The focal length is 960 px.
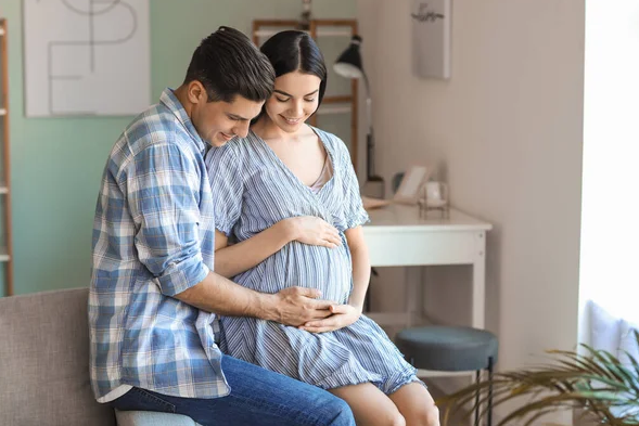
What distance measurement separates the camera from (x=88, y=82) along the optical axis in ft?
16.8

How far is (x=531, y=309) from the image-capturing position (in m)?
3.24

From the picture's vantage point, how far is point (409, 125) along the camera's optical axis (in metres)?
4.46

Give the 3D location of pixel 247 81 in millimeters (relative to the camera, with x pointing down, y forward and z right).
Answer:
(-270, 1976, -147)

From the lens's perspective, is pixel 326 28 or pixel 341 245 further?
pixel 326 28

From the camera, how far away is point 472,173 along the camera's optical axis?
3.69 m

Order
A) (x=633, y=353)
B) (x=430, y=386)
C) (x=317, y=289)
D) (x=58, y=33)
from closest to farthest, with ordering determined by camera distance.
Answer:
(x=317, y=289) → (x=633, y=353) → (x=430, y=386) → (x=58, y=33)

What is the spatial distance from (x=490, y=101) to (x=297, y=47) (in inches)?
56.2

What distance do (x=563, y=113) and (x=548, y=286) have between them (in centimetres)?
57

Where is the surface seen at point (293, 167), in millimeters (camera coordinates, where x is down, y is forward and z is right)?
(-110, 2326, -63)

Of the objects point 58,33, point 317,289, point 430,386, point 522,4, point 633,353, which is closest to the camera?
point 317,289

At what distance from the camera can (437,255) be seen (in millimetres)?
3479

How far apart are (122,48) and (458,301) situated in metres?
2.39

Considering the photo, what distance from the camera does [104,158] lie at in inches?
205

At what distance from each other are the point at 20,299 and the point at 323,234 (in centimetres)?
71

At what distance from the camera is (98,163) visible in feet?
17.1

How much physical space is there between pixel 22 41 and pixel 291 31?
317cm

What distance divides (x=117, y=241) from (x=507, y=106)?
71.3 inches

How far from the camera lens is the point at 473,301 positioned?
3481mm

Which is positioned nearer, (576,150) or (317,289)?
(317,289)

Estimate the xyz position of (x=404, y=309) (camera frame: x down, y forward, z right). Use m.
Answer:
(0.47, 4.65, 0.41)

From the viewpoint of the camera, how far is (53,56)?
16.6ft
